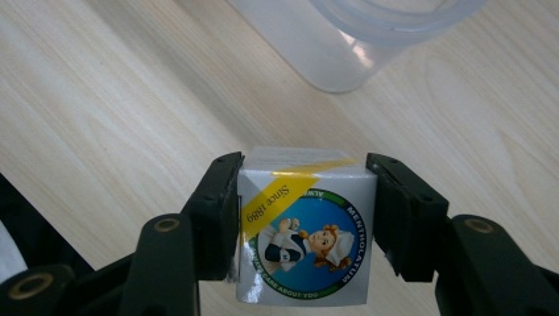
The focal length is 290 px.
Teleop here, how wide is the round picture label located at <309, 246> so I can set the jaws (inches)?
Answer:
~1.3 in.
